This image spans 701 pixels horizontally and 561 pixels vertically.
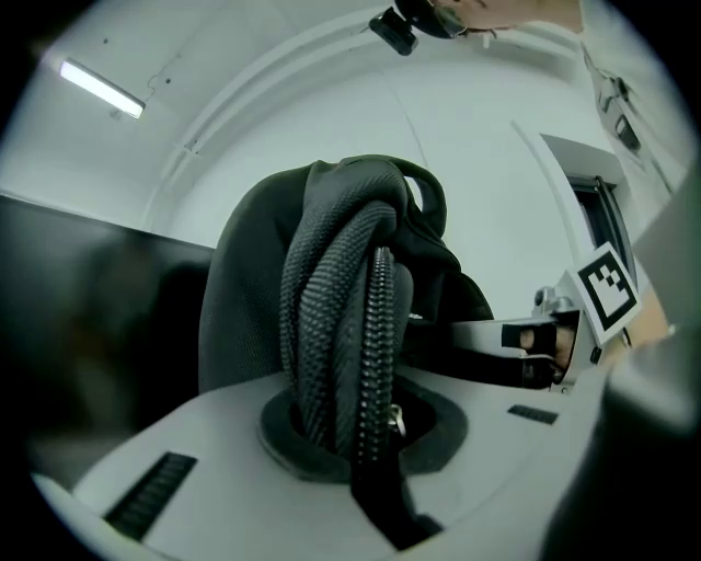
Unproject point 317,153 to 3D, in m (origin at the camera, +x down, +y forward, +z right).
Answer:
(-0.657, 0.732, -0.184)

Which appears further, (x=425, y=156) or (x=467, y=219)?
(x=425, y=156)

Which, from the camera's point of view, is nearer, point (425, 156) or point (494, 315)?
point (494, 315)

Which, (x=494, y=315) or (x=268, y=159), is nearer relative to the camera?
(x=494, y=315)

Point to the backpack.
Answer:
(329, 273)

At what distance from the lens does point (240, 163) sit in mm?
1045

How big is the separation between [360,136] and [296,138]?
475 mm

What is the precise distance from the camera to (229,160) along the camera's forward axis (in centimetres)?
116.6

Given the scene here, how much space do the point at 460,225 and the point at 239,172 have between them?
150.7 cm

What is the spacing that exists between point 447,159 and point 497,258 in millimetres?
416

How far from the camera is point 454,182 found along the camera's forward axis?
0.489 meters

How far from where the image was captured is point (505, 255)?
1.341 ft

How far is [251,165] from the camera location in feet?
3.149

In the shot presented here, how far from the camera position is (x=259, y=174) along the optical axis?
2.925 feet

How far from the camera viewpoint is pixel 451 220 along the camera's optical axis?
1.577 feet

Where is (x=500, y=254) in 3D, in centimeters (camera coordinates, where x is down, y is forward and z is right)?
(-7.9, 41.6, 46.3)

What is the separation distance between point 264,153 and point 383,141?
2.874 feet

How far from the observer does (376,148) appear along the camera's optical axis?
2.016 feet
